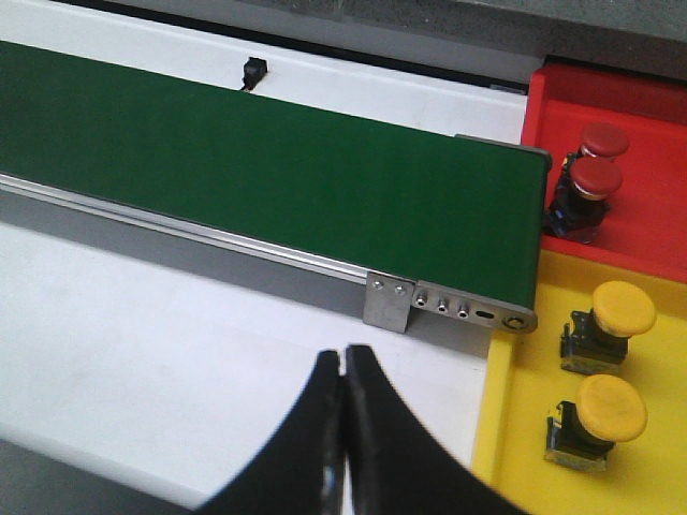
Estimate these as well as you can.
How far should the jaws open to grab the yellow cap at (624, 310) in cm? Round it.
4cm
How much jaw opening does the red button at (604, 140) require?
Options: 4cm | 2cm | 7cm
4cm
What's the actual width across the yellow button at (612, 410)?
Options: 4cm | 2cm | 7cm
4cm
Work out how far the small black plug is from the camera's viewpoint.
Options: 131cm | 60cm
60cm
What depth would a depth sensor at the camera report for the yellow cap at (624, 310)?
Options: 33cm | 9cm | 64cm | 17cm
33cm
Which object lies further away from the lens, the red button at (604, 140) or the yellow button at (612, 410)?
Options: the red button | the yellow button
the red button
